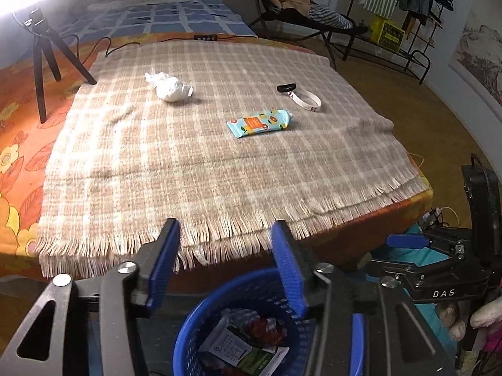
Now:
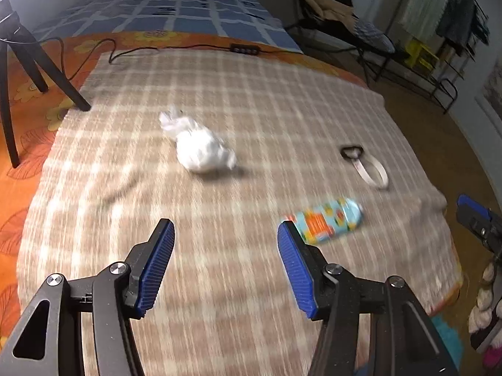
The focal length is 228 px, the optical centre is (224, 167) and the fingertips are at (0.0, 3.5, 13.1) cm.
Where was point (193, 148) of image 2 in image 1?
[166, 88]
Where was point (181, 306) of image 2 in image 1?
[159, 168]
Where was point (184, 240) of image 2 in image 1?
[162, 134]
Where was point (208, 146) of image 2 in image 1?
[175, 84]
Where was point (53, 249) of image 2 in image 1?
[75, 153]
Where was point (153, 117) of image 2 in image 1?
[140, 80]
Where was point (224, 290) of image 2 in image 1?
[187, 158]
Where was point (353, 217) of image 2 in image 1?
[284, 119]
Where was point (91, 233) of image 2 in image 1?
[102, 138]
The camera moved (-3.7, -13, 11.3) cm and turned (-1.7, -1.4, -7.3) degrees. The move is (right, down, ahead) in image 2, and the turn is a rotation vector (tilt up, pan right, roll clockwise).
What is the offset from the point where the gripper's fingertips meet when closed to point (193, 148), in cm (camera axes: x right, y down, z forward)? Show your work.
In image 1: (166, 88)
Lens distortion: too large to triangulate
Estimated depth ≈ 22.2 cm
Right of the camera = (x − centre x) × depth ÷ focal length = (193 − 224) × 22.2 ÷ 228 = -3.0 cm
Down from the camera = (y − centre y) × depth ÷ focal length = (148 − 167) × 22.2 ÷ 228 = -1.9 cm
From the fingertips = (right, down, depth) − fingertips = (-3.0, -1.9, 22.2) − (0.0, 3.5, 13.1) = (-3.0, -5.4, 9.1) cm
Between the fingers? no
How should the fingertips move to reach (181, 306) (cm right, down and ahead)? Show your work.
In image 1: (159, 168)
Lens distortion: too large to triangulate
Estimated depth ≈ 15.9 cm
Right of the camera ≈ -3.5 cm
Down from the camera ≈ 11.4 cm
From the fingertips = (right, down, depth) − fingertips = (-3.5, 11.4, 15.9) − (0.0, 3.5, 13.1) = (-3.5, 7.9, 2.8) cm
Between the fingers? no
